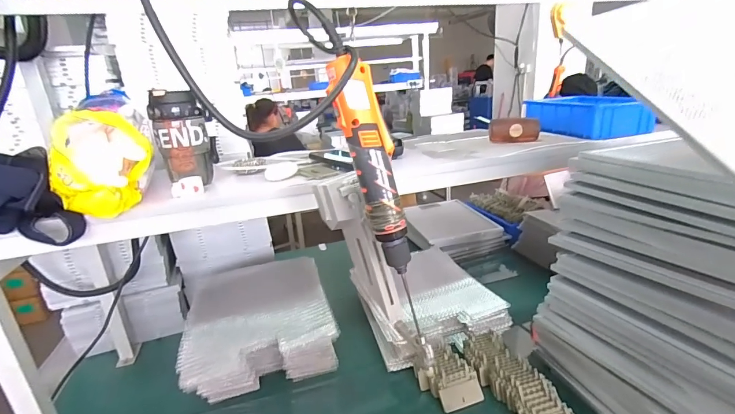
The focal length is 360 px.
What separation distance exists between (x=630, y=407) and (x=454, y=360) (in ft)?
0.98

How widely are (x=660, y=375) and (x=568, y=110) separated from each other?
1.751 ft

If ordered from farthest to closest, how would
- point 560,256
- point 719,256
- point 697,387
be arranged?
1. point 560,256
2. point 697,387
3. point 719,256

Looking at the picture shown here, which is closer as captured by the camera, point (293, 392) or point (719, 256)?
point (719, 256)

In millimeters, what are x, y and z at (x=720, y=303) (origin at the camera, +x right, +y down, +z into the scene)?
(442, 121, 456)

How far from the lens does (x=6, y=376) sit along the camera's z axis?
20.70 inches

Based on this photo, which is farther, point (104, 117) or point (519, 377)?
point (519, 377)

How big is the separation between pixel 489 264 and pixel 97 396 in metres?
1.17

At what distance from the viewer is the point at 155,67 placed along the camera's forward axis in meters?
0.83

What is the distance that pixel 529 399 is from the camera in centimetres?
66.3

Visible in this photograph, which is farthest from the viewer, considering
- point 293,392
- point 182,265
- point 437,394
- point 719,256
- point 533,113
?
point 182,265

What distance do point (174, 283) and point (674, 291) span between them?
3.500 feet

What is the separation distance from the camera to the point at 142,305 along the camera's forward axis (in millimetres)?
912

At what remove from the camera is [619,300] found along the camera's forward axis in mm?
576

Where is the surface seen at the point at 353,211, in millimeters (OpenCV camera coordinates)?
(-15, 5, 405)

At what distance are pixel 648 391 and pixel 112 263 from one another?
1.06 metres

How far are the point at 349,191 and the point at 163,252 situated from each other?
77.7 centimetres

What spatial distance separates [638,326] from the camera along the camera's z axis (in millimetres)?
555

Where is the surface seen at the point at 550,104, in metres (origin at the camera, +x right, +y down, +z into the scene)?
(0.427, -0.238, 0.850)

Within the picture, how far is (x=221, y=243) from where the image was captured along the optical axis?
1.02 m

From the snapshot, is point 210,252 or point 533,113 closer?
point 533,113

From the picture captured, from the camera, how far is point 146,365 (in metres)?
0.92

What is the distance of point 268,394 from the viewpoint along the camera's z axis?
2.611 feet
